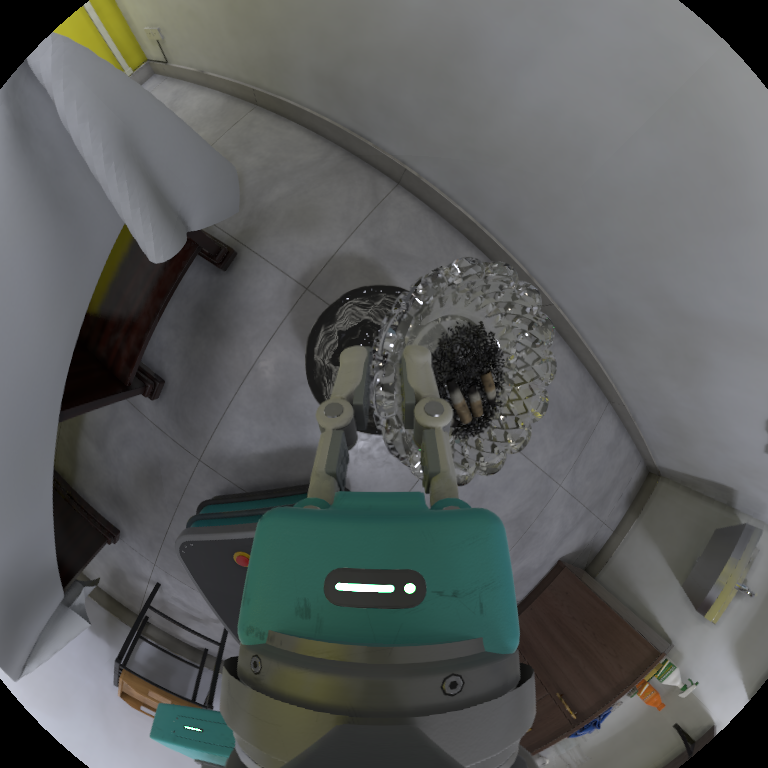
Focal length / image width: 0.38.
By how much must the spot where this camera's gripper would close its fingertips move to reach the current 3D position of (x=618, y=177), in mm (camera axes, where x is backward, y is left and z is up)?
(-173, -402, 351)

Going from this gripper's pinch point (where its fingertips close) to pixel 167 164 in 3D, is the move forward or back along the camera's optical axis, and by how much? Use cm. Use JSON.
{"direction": "forward", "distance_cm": 10.6}

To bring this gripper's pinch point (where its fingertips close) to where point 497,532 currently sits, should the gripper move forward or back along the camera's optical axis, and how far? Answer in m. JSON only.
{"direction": "back", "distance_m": 0.068}

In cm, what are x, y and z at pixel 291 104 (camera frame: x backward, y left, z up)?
(-55.2, 27.6, 83.3)

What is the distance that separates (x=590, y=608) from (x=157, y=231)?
69.04 inches

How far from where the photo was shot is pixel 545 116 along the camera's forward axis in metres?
0.286

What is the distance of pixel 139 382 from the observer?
0.600 meters

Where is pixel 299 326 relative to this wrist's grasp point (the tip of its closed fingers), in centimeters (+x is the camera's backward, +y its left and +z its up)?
(-63.0, 22.7, 15.1)

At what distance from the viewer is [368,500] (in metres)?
0.063

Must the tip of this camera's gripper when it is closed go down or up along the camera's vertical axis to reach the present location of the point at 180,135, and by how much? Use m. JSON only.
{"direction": "up", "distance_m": 0.323}

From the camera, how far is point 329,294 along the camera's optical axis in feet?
2.471

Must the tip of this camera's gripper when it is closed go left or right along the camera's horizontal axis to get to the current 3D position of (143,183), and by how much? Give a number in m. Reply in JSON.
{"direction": "left", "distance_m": 0.273}

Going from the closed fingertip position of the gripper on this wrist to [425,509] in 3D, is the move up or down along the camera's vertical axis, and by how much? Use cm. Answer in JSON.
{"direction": "down", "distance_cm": 3.1}

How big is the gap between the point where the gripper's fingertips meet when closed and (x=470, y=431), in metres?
0.066

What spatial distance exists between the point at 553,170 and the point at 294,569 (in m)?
0.658

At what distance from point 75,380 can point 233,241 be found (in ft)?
1.816

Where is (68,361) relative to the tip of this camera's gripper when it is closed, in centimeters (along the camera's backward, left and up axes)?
(-14.4, 49.9, 3.2)

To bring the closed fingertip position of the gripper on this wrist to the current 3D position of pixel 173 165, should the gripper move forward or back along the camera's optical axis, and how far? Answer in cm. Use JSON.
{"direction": "forward", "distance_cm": 11.8}

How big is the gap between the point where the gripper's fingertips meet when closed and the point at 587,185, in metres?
0.580

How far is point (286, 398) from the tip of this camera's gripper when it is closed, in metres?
0.704
